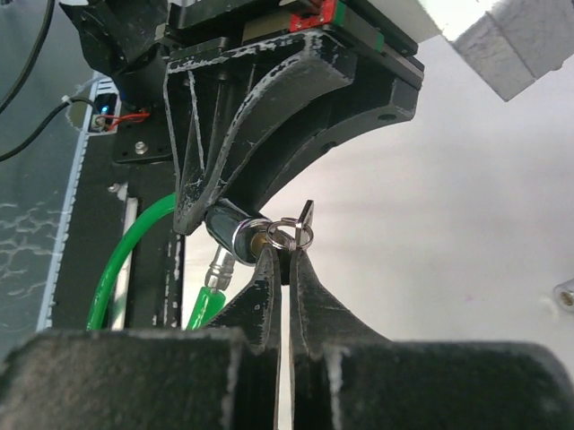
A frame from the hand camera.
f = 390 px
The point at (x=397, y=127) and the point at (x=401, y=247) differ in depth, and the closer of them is the point at (x=401, y=247).
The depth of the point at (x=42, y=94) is 49.4 cm.
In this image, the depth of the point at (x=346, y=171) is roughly 40.9 cm.
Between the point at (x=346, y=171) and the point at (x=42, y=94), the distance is 40.1 cm.
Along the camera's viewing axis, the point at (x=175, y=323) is 34.5 cm out.
